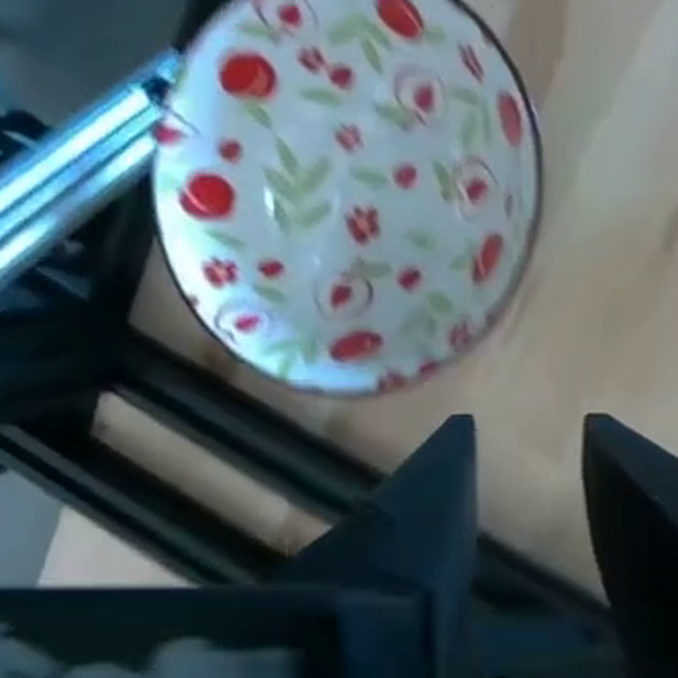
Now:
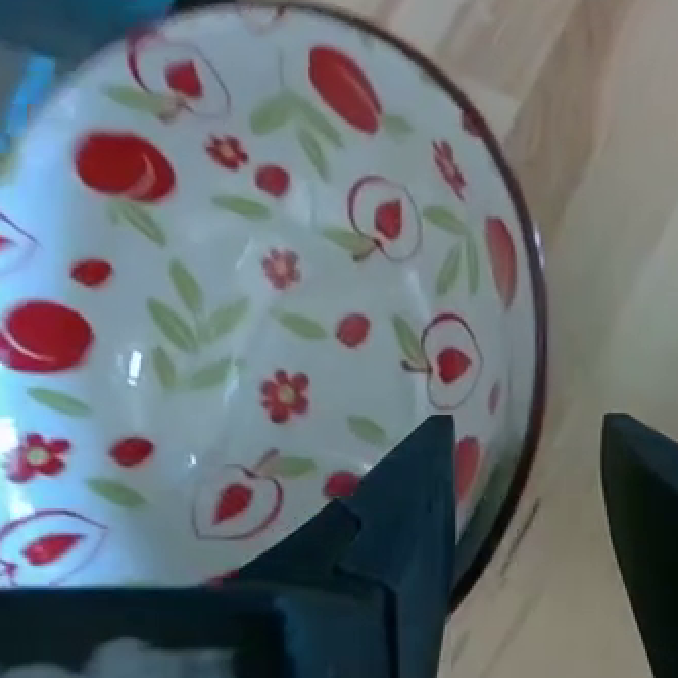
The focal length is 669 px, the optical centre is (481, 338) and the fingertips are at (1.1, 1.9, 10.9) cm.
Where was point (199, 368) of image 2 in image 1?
[303, 211]
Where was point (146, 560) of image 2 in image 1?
[300, 331]
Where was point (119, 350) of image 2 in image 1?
[252, 202]
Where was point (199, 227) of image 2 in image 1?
[293, 113]
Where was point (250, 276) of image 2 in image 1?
[328, 145]
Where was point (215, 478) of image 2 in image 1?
[326, 281]
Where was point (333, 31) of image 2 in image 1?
out of view
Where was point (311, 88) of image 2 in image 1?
[375, 15]
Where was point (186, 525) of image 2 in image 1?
[316, 311]
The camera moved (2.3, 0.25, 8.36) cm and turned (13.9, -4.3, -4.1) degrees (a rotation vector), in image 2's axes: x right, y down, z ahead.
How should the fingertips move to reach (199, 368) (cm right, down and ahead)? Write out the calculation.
Same point in image 1: (303, 211)
Lens distortion: small
Without the rotation = (303, 211) rotated by (-13.9, 4.3, 4.1) degrees = (362, 365)
Disparity in x = 362 − 199 = 163 px
Pixels from centre = 362 − 481 = -119 px
Depth = (focal length × move right − pixels from centre × move ahead) / disparity = (669 × 2.3 − (-119) × 8.36) / 163 = (1538.7 − (-994.84)) / 163 = 2533.54 / 163 = 15.5 cm
Right of the camera = (x − centre x) × depth / focal length = (199 − 481) × 15.5 / 669 = -6.5 cm
Down from the camera = (y − centre y) × depth / focal length = (368 − 338) × 15.5 / 669 = 0.7 cm
From the fingertips = (right, down, depth) − fingertips = (-6.5, 0.7, 15.5) − (1.1, 1.9, 10.9) = (-7.6, -1.2, 4.6) cm
Between the fingers? no
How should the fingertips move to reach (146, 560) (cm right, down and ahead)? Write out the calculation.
Same point in image 1: (300, 331)
Lens distortion: small
Without the rotation = (300, 331) rotated by (-13.9, 4.3, 4.1) degrees = (344, 483)
Disparity in x = 344 − 146 = 198 px
Pixels from centre = 344 − 481 = -137 px
Depth = (focal length × move right − pixels from centre × move ahead) / disparity = (669 × 2.3 − (-137) × 8.36) / 198 = (1538.7 − (-1145.32)) / 198 = 2684.02 / 198 = 13.6 cm
Right of the camera = (x − centre x) × depth / focal length = (146 − 481) × 13.6 / 669 = -6.8 cm
Down from the camera = (y − centre y) × depth / focal length = (560 − 338) × 13.6 / 669 = 4.5 cm
From the fingertips = (right, down, depth) − fingertips = (-6.8, 4.5, 13.6) − (1.1, 1.9, 10.9) = (-7.9, 2.6, 2.7) cm
Between the fingers? no
